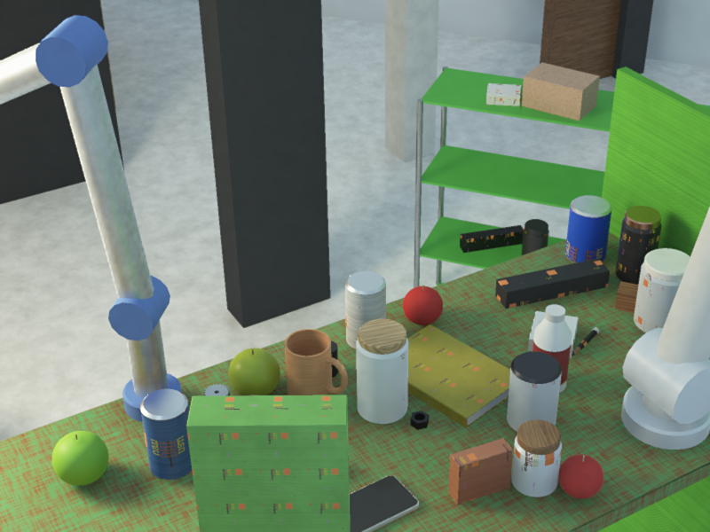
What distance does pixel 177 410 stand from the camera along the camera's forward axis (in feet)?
5.228

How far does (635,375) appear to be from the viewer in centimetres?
169.0

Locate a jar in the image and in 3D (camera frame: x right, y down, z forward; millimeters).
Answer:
(658, 286), at (493, 34, 1859)

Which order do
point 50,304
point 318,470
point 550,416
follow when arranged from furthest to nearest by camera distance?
1. point 50,304
2. point 550,416
3. point 318,470

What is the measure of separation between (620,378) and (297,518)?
66.8 cm

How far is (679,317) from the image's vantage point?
64.03 inches

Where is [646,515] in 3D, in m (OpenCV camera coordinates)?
(0.600, 0.515, 2.363)

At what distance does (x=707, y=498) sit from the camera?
2171 millimetres

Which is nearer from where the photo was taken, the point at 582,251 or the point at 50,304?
the point at 582,251

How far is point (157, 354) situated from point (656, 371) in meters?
0.732

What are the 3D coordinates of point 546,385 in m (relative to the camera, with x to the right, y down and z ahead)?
(0.277, 0.173, 1.659)

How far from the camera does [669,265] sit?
1.864m

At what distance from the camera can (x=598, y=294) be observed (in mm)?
2021

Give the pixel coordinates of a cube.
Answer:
(627, 297)

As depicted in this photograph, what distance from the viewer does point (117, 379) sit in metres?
3.283

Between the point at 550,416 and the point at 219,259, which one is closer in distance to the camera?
the point at 550,416

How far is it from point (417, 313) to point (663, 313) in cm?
40.3

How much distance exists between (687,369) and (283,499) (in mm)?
626

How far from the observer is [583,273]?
201.3 centimetres
